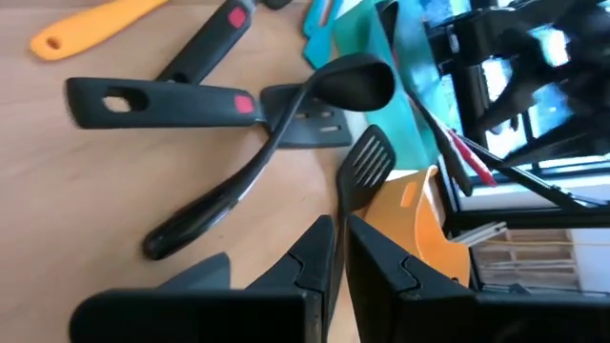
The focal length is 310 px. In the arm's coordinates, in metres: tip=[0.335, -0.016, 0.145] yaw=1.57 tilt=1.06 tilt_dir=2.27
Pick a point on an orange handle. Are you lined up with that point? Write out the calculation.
Orange handle: pixel (83, 30)
Where the gripper would land, going straight down: (137, 239)
Error right in the picture ≈ -0.052 m
Error up in the picture ≈ 0.120 m
Picture right, in the arm's axes = (cos(yaw), sin(yaw)) = (cos(1.57), sin(1.57)) = (0.001, 1.000)
Picture up, in the arm's axes = (-sin(yaw), cos(yaw)) = (-1.000, 0.001)
Move = error right × picture right + error up × picture up = -0.052 × (0.001, 1.000) + 0.120 × (-1.000, 0.001) = (-0.120, -0.052) m
Target = tip + move = (0.335, -0.016) + (-0.120, -0.052) = (0.215, -0.068) m
Length of the move = √((-0.120)² + (-0.052)²) = 0.131 m
Lined up (within 0.02 m)? 0.131 ≥ 0.02, so no
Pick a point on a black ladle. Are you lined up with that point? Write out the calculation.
Black ladle: pixel (353, 84)
Where the gripper would land, going straight down: (137, 239)
Error right in the picture ≈ 0.186 m
Error up in the picture ≈ 0.177 m
Picture right, in the arm's axes = (cos(yaw), sin(yaw)) = (cos(1.57), sin(1.57)) = (0.001, 1.000)
Picture up, in the arm's axes = (-sin(yaw), cos(yaw)) = (-1.000, 0.001)
Move = error right × picture right + error up × picture up = 0.186 × (0.001, 1.000) + 0.177 × (-1.000, 0.001) = (-0.177, 0.186) m
Target = tip + move = (0.335, -0.016) + (-0.177, 0.186) = (0.158, 0.170) m
Length of the move = √((-0.177)² + 0.186²) = 0.257 m
Lined up (within 0.02 m)? 0.257 ≥ 0.02, so no
